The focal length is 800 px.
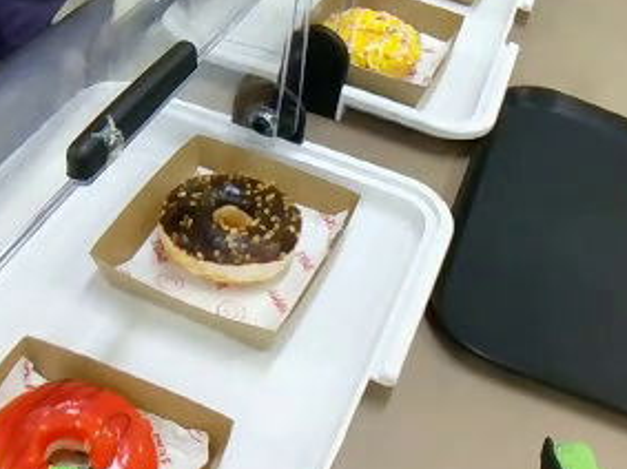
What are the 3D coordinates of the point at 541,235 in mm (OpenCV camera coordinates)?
(178, 1, 609)

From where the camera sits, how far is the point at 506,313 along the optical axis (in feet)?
1.795

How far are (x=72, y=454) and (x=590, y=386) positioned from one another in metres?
0.332

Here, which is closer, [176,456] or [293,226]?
[176,456]

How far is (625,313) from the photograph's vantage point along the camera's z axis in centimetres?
56.3

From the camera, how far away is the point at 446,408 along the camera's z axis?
48.2 centimetres

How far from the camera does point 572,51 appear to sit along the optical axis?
83.2 centimetres

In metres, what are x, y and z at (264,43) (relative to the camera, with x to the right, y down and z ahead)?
(-0.042, -0.171, 0.703)

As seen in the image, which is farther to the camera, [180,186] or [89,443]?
[180,186]

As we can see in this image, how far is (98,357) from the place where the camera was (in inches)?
18.27

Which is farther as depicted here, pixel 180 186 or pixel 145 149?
pixel 145 149

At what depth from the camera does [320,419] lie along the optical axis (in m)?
0.457

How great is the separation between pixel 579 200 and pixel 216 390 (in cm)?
35.6

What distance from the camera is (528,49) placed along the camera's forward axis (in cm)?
82.0

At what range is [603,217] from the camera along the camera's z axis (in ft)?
2.090

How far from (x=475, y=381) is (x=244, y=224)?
0.595ft

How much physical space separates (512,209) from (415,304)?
157 mm
